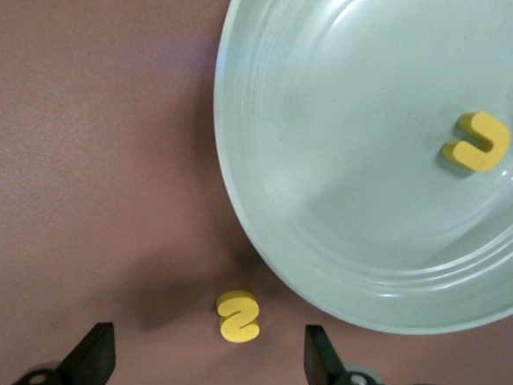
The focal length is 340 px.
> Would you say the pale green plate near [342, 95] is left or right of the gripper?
Right.
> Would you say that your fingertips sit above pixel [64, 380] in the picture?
Yes.
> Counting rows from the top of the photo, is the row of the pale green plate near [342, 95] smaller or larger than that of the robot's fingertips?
Smaller.
